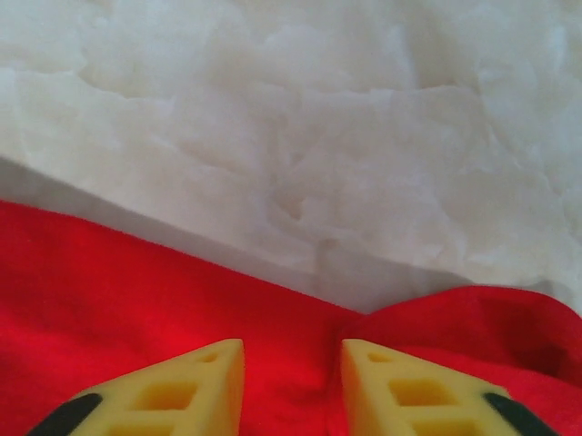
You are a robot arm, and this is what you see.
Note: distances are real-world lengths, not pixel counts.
> The spot at x=271, y=208 is how far from the spot at x=506, y=328?
11.1 cm
> What depth would a depth sensor at the camera report for the spot at x=104, y=361?
11.2 cm
> The spot at x=506, y=328: how much farther than the spot at x=138, y=114?
3.2 cm
> How far does the spot at x=72, y=174 lie from the point of view of this shot?
11.4 cm
> the depth at the spot at x=68, y=118?
11.2 cm
